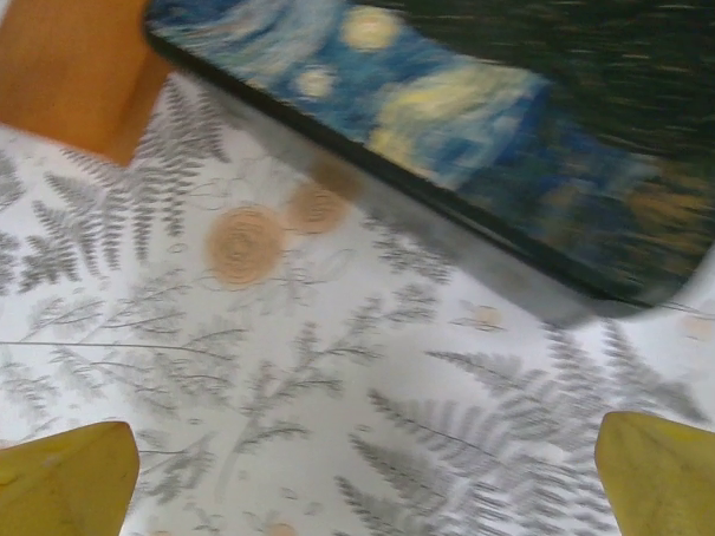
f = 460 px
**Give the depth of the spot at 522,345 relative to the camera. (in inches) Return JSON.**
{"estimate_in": 7.0}

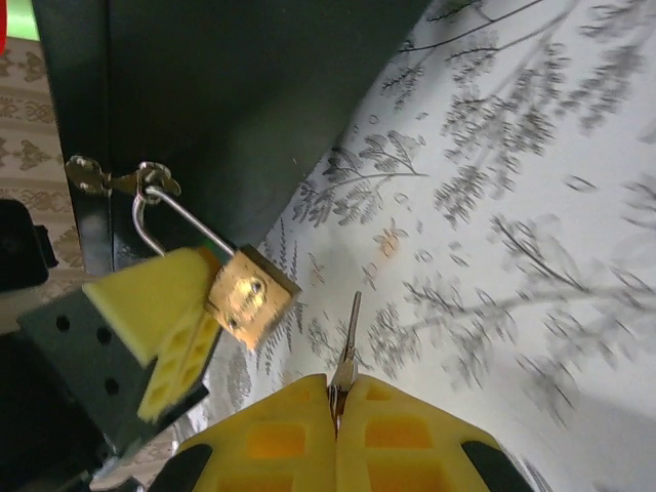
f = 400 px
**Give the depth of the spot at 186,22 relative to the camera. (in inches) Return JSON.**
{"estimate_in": 3.8}

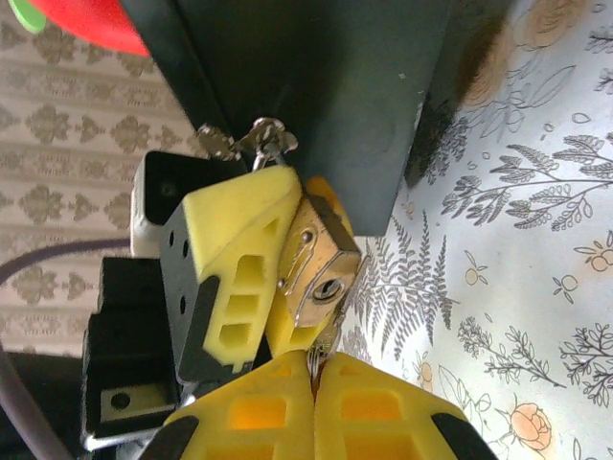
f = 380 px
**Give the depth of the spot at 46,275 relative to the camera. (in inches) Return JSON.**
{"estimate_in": 25.8}

